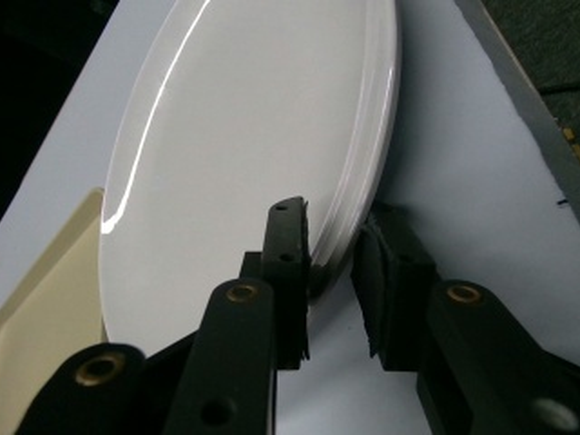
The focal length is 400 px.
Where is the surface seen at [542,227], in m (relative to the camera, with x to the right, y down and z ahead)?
(0.054, 0.002, 0.083)

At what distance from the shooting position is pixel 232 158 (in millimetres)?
170

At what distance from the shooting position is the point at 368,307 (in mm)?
81

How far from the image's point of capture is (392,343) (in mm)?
73

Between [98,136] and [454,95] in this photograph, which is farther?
[98,136]

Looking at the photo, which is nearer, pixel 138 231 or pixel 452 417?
pixel 452 417

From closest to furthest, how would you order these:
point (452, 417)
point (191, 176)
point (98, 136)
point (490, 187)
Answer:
point (452, 417)
point (490, 187)
point (191, 176)
point (98, 136)

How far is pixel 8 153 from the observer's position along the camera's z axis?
4.080 feet

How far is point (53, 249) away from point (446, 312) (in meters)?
0.360

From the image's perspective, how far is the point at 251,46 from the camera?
0.178 m

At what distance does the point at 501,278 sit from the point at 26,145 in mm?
1509

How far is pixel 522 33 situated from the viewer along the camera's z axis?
695mm

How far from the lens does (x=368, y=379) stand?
10.2 centimetres

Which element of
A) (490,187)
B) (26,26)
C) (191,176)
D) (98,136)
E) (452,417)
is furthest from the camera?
(26,26)

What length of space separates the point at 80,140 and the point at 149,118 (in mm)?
214

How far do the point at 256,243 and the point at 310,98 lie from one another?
2.08 inches

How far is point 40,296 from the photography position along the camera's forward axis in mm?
376

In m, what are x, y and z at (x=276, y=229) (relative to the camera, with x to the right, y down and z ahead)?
(-0.003, 0.003, 0.086)

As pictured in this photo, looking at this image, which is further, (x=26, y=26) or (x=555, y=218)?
(x=26, y=26)

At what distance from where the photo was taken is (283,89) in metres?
0.151

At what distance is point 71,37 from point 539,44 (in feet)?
4.613

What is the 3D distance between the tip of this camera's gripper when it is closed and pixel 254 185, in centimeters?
5.0

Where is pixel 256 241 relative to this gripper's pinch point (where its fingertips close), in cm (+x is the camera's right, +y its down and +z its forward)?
(-2.2, 0.2, 2.7)

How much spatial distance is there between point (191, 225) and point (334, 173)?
0.309 ft

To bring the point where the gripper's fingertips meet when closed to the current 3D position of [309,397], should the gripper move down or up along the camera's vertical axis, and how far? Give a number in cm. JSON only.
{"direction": "down", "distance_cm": 4.6}

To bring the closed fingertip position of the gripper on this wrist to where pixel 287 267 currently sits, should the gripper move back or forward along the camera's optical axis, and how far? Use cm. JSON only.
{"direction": "back", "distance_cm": 3.9}

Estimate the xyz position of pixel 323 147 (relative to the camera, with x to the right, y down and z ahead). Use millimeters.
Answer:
(10, -21, 118)
